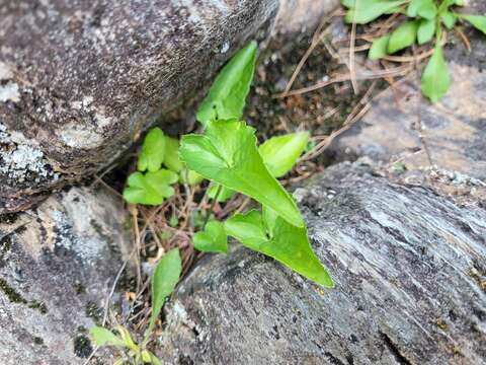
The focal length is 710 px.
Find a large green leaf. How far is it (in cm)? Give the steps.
Pixel: (237, 165)
Opposite edges: (186, 135), (303, 220)
Apparent span = √((303 - 186)² + (220 - 135)²) = 145 px
Physical span ≈ 6.8 cm
Distance from the camera = focal length · physical span / apparent span = 710 · 6.8 / 145 = 33.3 cm
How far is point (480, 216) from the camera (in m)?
0.34
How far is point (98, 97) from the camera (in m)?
0.33
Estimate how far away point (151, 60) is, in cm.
32.5
